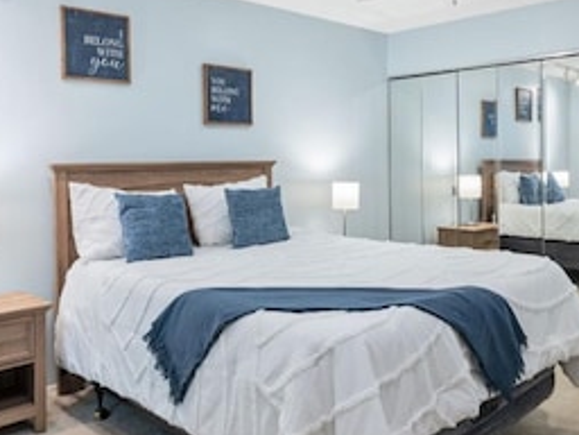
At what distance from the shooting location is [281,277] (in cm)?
294

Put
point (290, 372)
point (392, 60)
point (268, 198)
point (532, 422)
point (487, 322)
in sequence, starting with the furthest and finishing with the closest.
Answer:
1. point (392, 60)
2. point (268, 198)
3. point (532, 422)
4. point (487, 322)
5. point (290, 372)

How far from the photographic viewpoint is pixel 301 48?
200 inches

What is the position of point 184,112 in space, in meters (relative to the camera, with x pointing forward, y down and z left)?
(4.30, -0.76, 0.74)

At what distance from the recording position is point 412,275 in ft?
9.48

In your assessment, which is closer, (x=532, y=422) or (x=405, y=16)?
(x=532, y=422)

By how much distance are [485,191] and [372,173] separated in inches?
43.8

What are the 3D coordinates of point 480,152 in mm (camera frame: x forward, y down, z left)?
(5106, -563, -1641)

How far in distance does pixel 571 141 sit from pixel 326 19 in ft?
7.44

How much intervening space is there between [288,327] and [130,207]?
1.69m

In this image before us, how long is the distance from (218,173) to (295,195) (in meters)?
0.93

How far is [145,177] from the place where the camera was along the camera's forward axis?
399 cm

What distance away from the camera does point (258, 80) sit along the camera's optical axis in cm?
477

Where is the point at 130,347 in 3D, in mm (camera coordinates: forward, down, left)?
(2881, 582, 721)

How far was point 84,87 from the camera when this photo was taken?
3.78 metres

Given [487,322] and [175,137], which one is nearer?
[487,322]

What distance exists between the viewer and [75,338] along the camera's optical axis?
11.1ft

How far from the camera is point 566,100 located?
4.49 metres

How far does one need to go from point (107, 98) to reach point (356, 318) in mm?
2490

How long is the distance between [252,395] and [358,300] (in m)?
0.54

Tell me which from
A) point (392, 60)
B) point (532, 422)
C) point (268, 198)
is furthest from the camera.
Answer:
point (392, 60)

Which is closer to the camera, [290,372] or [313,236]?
[290,372]

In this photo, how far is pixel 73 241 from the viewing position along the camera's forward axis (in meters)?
3.64
